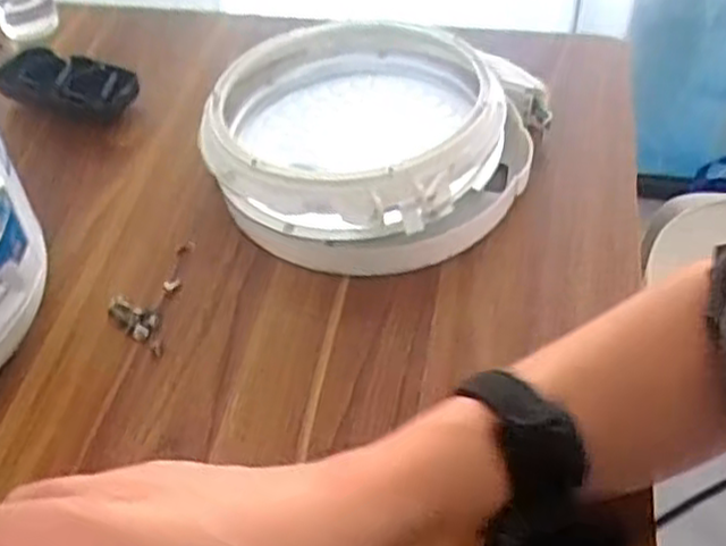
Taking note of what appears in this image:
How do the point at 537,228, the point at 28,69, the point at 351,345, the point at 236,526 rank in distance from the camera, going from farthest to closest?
the point at 28,69, the point at 537,228, the point at 351,345, the point at 236,526

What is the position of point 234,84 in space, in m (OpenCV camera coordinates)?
(-0.091, -0.134, 0.595)

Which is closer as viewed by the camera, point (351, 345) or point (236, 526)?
point (236, 526)

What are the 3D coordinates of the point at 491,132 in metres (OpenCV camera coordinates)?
(0.084, -0.092, 0.541)

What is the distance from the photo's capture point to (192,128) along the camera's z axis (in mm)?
618

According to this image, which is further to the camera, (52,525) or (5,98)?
(5,98)

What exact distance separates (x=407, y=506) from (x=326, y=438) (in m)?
0.15

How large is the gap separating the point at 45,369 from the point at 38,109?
0.27 metres

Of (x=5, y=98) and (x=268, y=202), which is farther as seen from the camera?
(x=5, y=98)

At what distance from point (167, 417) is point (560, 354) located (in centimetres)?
21.8

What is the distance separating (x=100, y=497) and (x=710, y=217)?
84.4cm

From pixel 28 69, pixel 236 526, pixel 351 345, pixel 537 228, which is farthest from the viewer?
pixel 28 69

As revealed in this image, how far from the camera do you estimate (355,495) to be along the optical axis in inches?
12.08

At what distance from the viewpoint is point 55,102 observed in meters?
0.65

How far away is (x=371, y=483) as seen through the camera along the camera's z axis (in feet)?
1.02

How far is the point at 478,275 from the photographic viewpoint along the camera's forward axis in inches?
20.67

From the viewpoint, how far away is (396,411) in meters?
0.47

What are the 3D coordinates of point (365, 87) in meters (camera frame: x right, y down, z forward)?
(0.002, -0.138, 0.621)

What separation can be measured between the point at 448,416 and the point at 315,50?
1.464 ft

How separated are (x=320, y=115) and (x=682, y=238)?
0.55m

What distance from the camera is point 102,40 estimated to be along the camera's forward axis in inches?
28.69

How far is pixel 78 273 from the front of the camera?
1.761 ft

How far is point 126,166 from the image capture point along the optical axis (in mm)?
611
